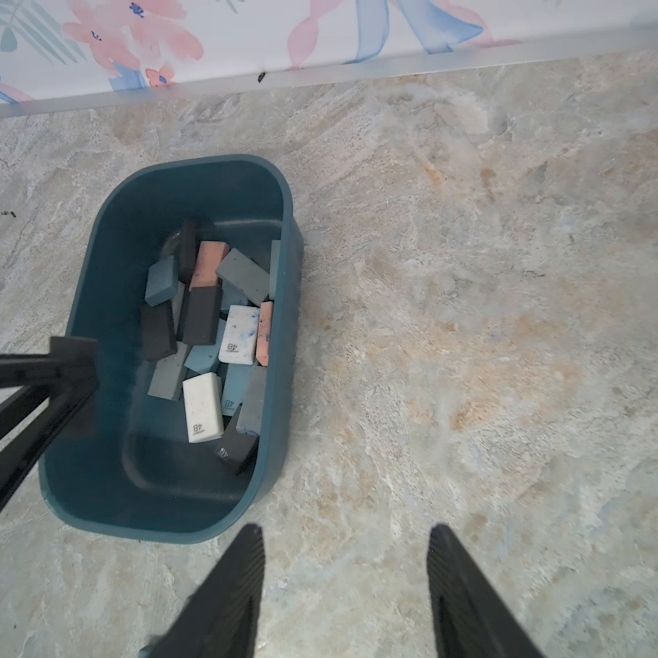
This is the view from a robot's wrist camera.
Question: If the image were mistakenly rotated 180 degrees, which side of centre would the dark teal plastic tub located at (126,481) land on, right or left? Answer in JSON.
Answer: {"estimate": "right"}

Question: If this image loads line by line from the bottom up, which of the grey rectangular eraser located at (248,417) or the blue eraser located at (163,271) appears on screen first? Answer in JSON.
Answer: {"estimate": "the grey rectangular eraser"}

